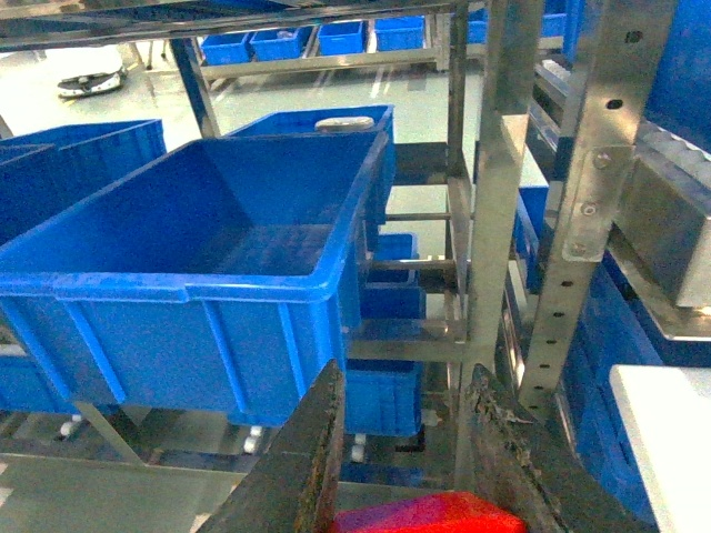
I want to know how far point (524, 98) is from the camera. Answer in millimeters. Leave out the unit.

356

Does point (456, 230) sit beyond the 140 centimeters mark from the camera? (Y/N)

N

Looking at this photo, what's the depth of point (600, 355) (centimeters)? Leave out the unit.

63.1

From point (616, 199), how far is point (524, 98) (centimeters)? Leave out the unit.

15.0

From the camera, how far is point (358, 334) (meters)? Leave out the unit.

0.548

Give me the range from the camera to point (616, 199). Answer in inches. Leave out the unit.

16.6

